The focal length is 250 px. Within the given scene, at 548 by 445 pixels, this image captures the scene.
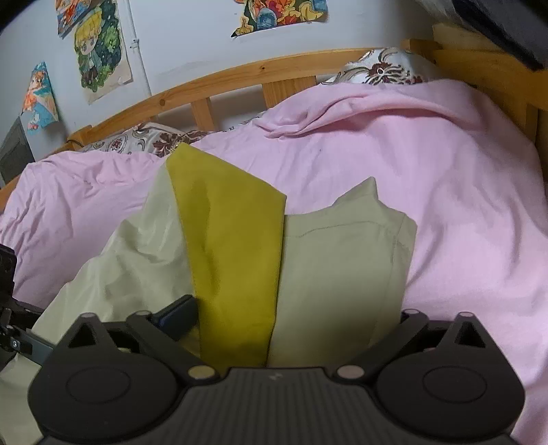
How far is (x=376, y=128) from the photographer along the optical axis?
0.806ft

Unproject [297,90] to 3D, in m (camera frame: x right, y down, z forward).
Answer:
(0.038, -0.314, 0.483)

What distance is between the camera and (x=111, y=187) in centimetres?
47.5

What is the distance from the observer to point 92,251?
1.115 feet

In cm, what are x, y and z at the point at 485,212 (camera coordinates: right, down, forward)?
(14.6, -1.7, 13.6)

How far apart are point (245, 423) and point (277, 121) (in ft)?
1.30

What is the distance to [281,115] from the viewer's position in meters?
0.37

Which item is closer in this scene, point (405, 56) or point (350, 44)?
point (405, 56)

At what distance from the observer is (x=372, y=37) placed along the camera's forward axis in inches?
16.39

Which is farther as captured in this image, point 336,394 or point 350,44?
point 350,44

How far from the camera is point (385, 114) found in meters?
0.24

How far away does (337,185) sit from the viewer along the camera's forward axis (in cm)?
24.5

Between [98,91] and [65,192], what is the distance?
1.452 feet

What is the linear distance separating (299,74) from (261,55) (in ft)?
0.44

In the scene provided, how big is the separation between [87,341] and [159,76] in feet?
2.48

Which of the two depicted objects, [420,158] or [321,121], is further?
[321,121]

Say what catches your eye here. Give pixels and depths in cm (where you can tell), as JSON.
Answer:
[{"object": "mustard-yellow panel", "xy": [236, 246]}, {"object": "wooden bed rail", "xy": [239, 75], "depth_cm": 48.0}]

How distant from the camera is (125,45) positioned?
1.615 ft
